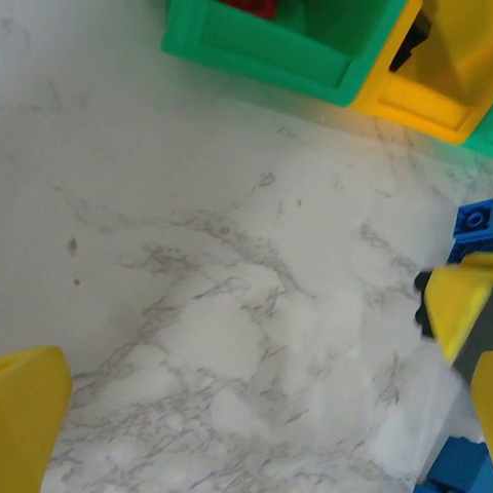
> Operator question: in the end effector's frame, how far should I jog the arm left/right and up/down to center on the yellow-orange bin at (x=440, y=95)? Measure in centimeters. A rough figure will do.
Right 12 centimeters, then up 3 centimeters
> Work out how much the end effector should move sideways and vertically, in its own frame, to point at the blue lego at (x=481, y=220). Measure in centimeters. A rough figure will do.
Right 17 centimeters, then down 7 centimeters
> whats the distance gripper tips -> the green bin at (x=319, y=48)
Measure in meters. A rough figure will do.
Around 0.19 meters
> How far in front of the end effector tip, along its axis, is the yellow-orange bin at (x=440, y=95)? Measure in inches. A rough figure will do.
Around 9 inches
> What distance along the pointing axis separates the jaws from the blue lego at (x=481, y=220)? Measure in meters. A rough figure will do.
Around 0.23 meters
